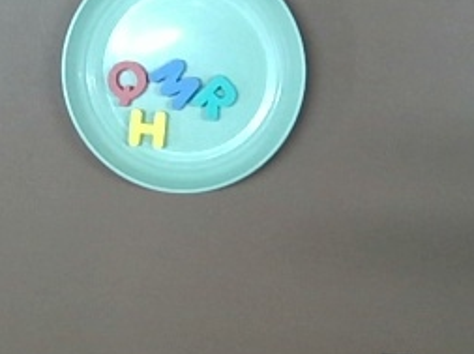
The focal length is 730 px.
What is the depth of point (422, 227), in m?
0.617
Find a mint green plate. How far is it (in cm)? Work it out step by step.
Location: (195, 6)
Endpoints: (62, 70), (304, 70)
Apparent span = 304 - 62 = 242 px
Real span ≈ 19.9 cm
Distance from the camera = focal length · real span / apparent span = 730 · 19.9 / 242 = 60.0 cm
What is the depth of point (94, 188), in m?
0.628
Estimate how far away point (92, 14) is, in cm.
60.0
